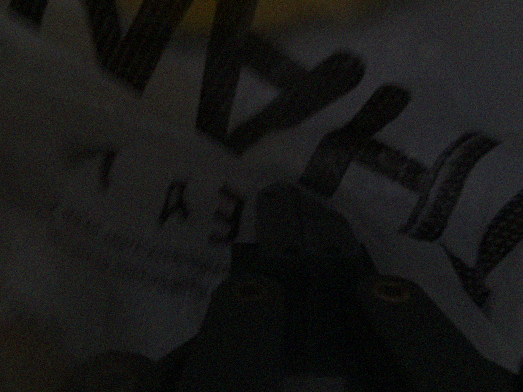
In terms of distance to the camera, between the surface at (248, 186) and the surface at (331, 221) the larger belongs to the surface at (248, 186).
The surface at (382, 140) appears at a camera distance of 13 centimetres.
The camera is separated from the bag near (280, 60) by 13 centimetres.
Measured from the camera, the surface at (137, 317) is 13 centimetres away.
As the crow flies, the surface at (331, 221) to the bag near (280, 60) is 6 centimetres.
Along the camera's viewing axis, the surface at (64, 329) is 13 centimetres out.
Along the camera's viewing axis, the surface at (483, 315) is 13 centimetres out.
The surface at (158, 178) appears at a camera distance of 13 centimetres.
